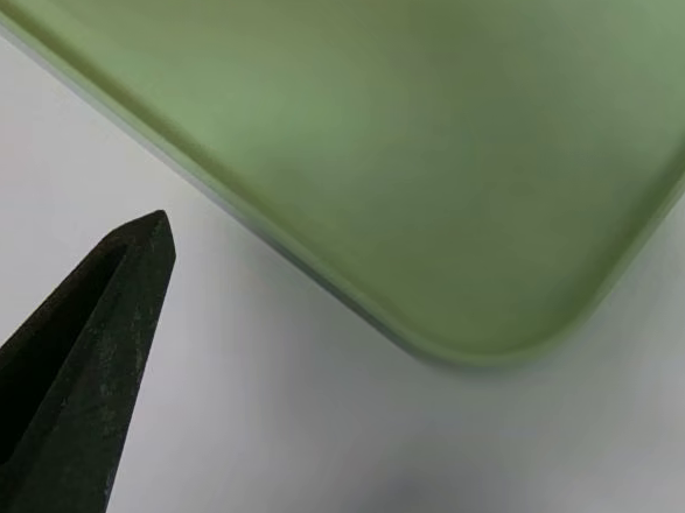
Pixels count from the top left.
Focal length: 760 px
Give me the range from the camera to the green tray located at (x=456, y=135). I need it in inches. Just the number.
8.5
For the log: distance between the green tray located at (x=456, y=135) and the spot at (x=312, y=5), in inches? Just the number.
2.4
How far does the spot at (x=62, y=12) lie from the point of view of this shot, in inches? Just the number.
9.5
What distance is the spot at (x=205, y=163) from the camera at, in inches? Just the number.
8.9
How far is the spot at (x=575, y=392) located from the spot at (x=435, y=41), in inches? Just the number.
4.2
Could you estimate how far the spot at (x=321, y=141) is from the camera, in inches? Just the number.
8.7
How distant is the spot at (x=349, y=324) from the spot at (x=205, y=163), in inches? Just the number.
2.5
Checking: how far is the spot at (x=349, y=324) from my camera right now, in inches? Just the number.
8.3
